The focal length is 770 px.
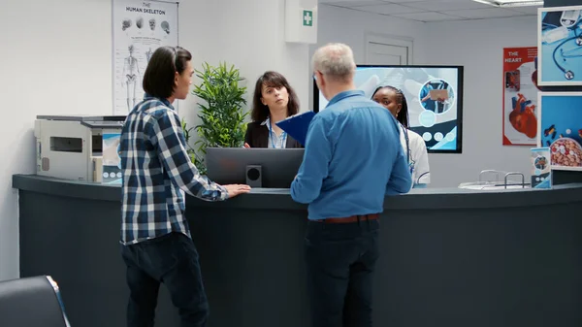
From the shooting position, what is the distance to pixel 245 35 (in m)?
6.21

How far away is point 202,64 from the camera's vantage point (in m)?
6.09

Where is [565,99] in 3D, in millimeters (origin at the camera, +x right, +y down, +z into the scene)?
(1451, -339, 4062)

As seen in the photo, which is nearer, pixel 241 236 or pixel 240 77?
pixel 241 236

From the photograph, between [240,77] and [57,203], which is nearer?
[57,203]

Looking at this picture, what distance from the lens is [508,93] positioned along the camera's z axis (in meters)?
9.20

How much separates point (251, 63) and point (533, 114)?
13.9 ft

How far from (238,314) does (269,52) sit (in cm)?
300

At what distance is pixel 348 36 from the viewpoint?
327 inches

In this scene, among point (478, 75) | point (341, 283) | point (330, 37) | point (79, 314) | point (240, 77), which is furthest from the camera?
point (478, 75)

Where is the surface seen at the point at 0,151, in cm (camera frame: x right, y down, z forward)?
(-170, -7, 448)

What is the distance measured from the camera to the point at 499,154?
9.25 metres

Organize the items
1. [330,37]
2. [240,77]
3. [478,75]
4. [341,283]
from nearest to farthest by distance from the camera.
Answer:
[341,283], [240,77], [330,37], [478,75]

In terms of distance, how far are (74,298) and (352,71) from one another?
2.00 metres

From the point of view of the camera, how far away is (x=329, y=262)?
299 centimetres

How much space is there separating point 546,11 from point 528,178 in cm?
532

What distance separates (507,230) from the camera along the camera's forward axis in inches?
139

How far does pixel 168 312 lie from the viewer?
366cm

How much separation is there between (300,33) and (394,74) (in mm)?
1080

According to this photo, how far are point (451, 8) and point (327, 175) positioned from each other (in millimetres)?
5893

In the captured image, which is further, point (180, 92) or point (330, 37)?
point (330, 37)

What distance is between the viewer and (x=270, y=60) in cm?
610

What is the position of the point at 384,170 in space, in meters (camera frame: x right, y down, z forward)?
(0.37, 0.03, 3.06)
